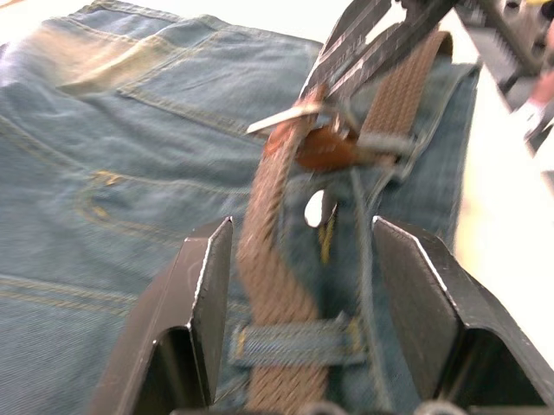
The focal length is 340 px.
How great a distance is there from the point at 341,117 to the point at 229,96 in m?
0.140

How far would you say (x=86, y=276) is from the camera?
0.535ft

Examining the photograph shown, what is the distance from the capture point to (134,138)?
23.6 cm

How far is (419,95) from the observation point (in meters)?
0.213

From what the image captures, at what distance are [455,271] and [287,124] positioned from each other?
0.100m

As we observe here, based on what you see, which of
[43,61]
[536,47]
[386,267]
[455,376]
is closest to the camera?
[455,376]

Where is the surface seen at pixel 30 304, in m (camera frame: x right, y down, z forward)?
(-0.112, 0.045, 0.155)

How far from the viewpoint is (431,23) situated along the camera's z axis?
13.3 centimetres

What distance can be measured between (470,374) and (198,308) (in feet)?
0.165

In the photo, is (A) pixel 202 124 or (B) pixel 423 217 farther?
(A) pixel 202 124

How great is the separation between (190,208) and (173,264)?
0.118 meters

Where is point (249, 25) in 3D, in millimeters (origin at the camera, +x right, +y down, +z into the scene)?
(-33, -227, 425)

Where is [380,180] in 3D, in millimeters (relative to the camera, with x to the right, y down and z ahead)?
(56, -14, 183)

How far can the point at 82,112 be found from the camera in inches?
10.09

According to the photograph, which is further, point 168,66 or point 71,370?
point 168,66

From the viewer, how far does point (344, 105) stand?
0.154m

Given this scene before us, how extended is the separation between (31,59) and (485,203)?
1.193ft

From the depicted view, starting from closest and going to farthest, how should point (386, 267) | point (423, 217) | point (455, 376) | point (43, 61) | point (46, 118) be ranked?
point (455, 376)
point (386, 267)
point (423, 217)
point (46, 118)
point (43, 61)

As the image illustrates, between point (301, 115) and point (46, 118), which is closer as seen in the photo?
point (301, 115)

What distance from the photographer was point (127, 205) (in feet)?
0.625

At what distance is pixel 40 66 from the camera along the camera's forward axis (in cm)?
28.9

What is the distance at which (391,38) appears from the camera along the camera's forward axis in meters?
0.140

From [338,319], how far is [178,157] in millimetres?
144
